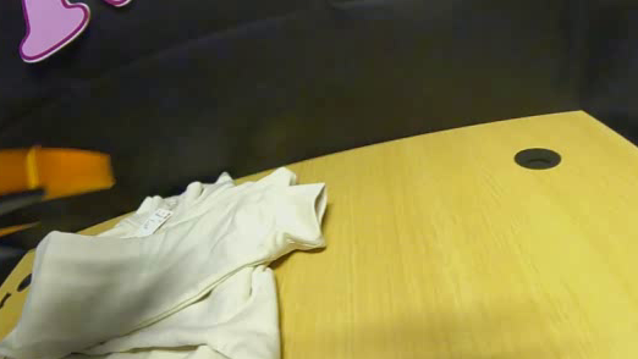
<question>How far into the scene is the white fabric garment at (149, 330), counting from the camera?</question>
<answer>32 centimeters</answer>
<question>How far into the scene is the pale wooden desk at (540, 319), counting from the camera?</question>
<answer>21 centimeters</answer>
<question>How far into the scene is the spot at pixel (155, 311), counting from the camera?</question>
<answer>34 centimeters</answer>
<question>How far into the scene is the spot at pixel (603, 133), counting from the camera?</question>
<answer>42 centimeters</answer>
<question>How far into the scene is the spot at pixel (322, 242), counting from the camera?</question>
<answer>36 centimeters</answer>
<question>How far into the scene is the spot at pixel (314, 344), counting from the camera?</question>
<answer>26 centimeters</answer>
